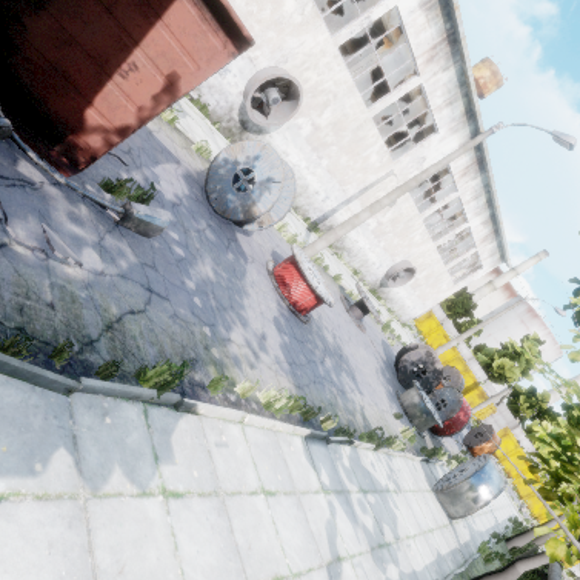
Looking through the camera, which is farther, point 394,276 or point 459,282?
point 459,282

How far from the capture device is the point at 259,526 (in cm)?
624

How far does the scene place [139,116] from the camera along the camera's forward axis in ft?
21.9

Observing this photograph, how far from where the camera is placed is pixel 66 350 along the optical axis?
4798 millimetres

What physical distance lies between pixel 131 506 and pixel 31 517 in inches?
39.6

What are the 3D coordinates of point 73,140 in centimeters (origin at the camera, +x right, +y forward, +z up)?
(-290, 672, 203)

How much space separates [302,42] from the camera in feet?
54.9

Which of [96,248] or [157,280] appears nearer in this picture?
[96,248]

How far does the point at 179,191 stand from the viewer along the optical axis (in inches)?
420

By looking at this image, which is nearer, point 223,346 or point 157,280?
point 157,280

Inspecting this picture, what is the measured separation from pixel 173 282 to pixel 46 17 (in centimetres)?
389

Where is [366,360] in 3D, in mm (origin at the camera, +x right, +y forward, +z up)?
(2925, 18441, -2586)

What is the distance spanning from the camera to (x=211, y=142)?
53.8 feet

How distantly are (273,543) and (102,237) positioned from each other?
4.49 m

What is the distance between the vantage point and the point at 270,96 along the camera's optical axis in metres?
17.5

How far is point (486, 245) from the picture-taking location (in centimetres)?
3500

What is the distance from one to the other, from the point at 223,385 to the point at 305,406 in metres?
2.65

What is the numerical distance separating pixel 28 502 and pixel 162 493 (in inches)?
58.4

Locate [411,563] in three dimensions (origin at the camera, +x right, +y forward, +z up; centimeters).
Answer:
(249, 1021, -547)

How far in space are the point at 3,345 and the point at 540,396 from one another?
62.6m

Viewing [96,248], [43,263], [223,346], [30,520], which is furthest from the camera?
[223,346]

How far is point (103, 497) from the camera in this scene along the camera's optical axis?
4.46 meters

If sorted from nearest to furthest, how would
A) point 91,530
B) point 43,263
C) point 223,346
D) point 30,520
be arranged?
point 30,520 < point 91,530 < point 43,263 < point 223,346
